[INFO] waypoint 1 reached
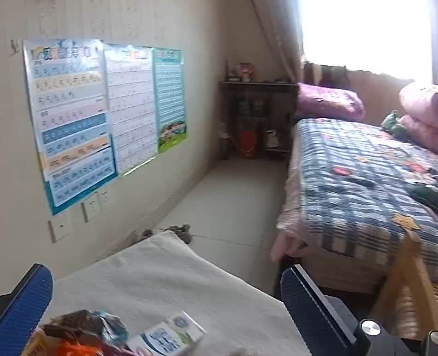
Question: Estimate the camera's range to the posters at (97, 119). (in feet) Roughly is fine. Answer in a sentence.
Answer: From where the picture was taken, the posters at (97, 119) are about 3 ft away.

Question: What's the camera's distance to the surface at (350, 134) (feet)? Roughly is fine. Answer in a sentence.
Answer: The distance between the lens and the surface at (350, 134) is 5 ft.

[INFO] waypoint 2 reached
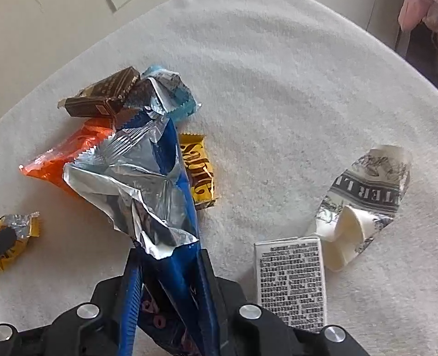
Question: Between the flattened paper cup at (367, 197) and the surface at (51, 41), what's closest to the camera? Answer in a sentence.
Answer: Of the flattened paper cup at (367, 197) and the surface at (51, 41), nearest the camera position is the flattened paper cup at (367, 197).

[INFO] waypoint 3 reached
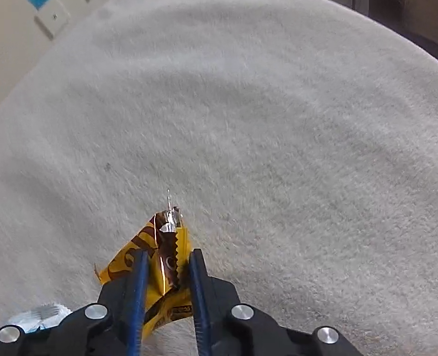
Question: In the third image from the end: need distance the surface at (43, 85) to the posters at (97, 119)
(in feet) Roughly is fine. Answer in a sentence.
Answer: The surface at (43, 85) and the posters at (97, 119) sit about 1 ft from each other.

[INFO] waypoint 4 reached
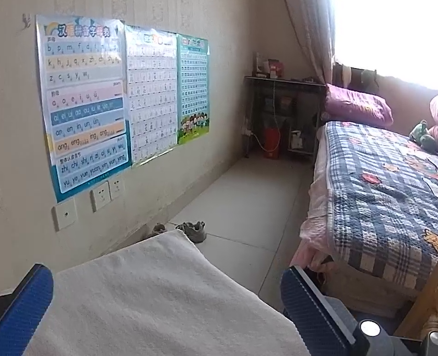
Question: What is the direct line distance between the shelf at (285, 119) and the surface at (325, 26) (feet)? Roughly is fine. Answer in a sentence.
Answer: In the real scene, the shelf at (285, 119) and the surface at (325, 26) are separated by 3 ft, point to point.

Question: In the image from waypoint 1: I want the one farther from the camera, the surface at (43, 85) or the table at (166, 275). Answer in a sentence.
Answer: Between the surface at (43, 85) and the table at (166, 275), the object deeper in the scene is the surface at (43, 85).

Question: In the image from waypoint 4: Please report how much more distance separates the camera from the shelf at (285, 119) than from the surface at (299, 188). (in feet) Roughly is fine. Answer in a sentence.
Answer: How much farther the shelf at (285, 119) is than the surface at (299, 188) from the camera: 2 ft.

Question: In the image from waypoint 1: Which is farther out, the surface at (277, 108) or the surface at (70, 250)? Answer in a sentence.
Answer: Of the surface at (277, 108) and the surface at (70, 250), the camera is farther from the surface at (277, 108).

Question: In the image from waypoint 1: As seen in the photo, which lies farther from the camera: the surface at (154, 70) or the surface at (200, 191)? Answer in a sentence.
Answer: As for the surface at (154, 70) and the surface at (200, 191), the farther away is the surface at (200, 191).

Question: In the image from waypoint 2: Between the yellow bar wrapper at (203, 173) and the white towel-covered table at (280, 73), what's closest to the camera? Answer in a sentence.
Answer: Depth-wise, of the yellow bar wrapper at (203, 173) and the white towel-covered table at (280, 73), the nearer is the yellow bar wrapper.

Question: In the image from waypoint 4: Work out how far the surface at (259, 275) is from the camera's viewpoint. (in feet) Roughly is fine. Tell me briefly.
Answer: The surface at (259, 275) sits 4 ft from the camera.

